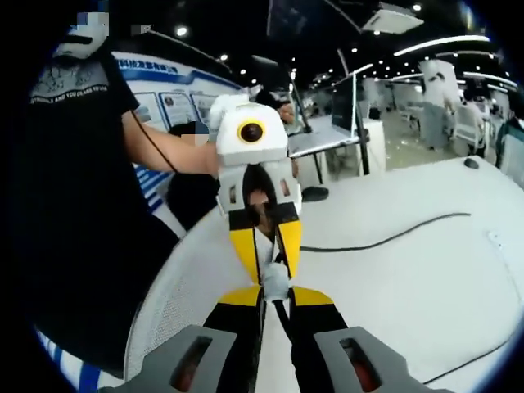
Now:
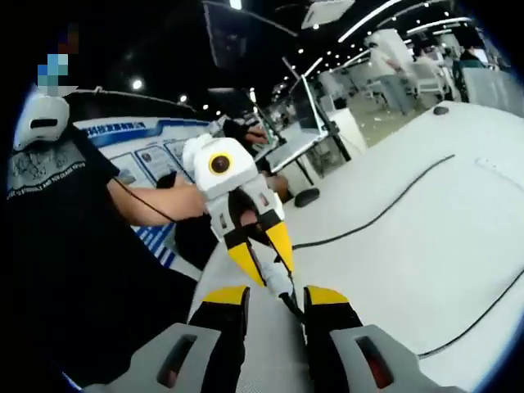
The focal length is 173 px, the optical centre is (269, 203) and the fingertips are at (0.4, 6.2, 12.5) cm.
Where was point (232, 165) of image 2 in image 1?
[263, 138]
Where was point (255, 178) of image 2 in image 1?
[281, 160]
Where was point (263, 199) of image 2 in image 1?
[284, 187]
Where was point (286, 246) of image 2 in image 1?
[294, 248]
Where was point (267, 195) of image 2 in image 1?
[289, 184]
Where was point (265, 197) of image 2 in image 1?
[287, 186]
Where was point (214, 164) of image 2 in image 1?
[245, 130]
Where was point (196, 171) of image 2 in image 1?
[222, 131]
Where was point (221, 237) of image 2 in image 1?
[225, 212]
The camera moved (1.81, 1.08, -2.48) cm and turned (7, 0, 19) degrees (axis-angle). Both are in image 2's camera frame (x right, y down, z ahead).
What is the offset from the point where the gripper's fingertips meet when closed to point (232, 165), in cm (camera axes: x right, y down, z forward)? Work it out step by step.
In image 1: (263, 138)
Lens distortion: too large to triangulate
Depth ~ 18.8 cm
Right of the camera ~ -4.2 cm
Down from the camera ~ -4.3 cm
From the fingertips = (right, down, depth) - fingertips = (-4.2, -4.3, 18.8) - (0.4, 6.2, 12.5) = (-4.6, -10.5, 6.3) cm
Between the fingers? no
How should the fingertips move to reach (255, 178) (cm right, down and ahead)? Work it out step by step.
In image 1: (281, 160)
Lens distortion: small
With the camera's turn undone = (281, 160) rotated by (-7, 0, -19) degrees = (270, 180)
Parallax in x = 270 - 255 = 15 px
Pixels from centre = 270 - 269 = 1 px
Depth = (focal length * move right - pixels from centre * move ahead) / parallax = (173 * 1.81 - 1 * (-2.48)) / 15 = (313.13 - (-2.48)) / 15 = 315.61 / 15 = 21.0 cm
Right of the camera = (x - centre x) * depth / focal length = (255 - 269) * 21.0 / 173 = -1.7 cm
Down from the camera = (y - centre y) * depth / focal length = (178 - 203) * 21.0 / 173 = -3.0 cm
From the fingertips = (right, down, depth) - fingertips = (-1.7, -3.0, 21.0) - (0.4, 6.2, 12.5) = (-2.1, -9.2, 8.5) cm
Between the fingers? no
